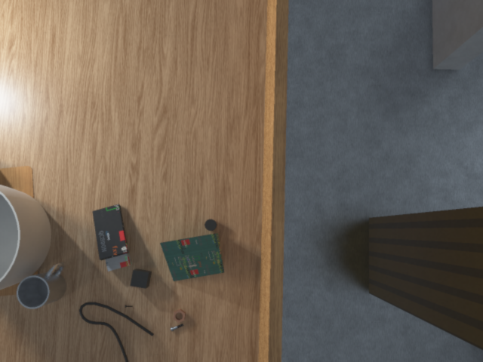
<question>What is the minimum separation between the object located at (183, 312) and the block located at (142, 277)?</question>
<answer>8.2cm</answer>
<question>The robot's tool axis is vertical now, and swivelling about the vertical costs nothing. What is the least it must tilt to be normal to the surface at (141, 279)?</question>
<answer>0°</answer>
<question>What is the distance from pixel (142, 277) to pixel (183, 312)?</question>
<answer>12.4cm</answer>
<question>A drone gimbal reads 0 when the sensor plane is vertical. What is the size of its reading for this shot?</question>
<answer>84°</answer>
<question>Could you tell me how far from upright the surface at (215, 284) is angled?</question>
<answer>90°</answer>
